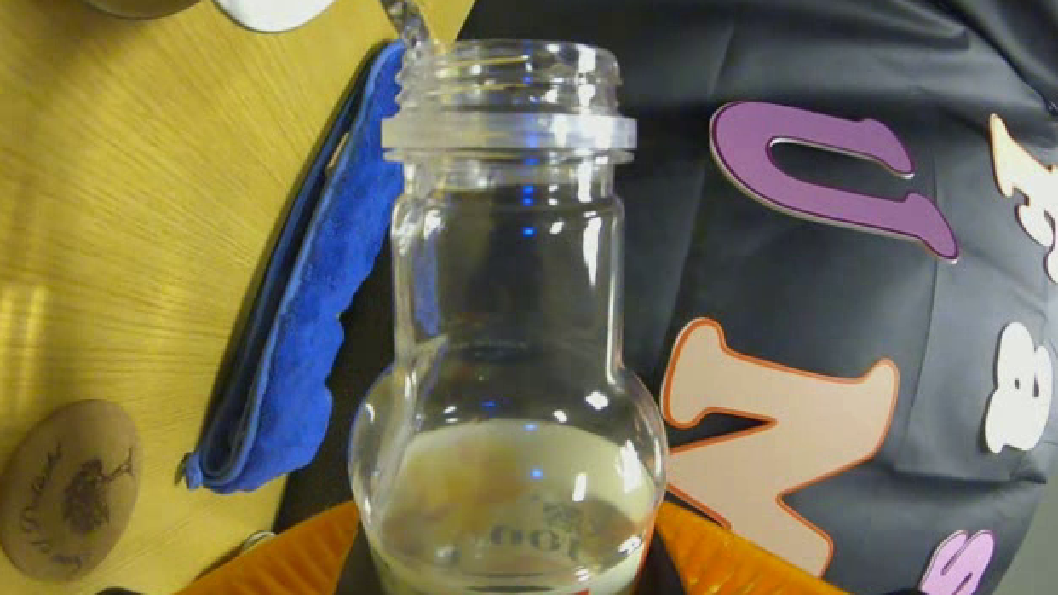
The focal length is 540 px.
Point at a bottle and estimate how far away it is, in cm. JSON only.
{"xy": [506, 362], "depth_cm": 9.1}
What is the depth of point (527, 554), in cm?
8.3
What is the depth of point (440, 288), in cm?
9.1
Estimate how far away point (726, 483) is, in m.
0.492
